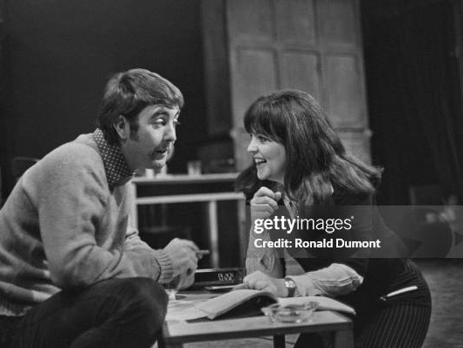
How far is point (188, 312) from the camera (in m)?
3.297
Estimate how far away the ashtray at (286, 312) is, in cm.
312.4
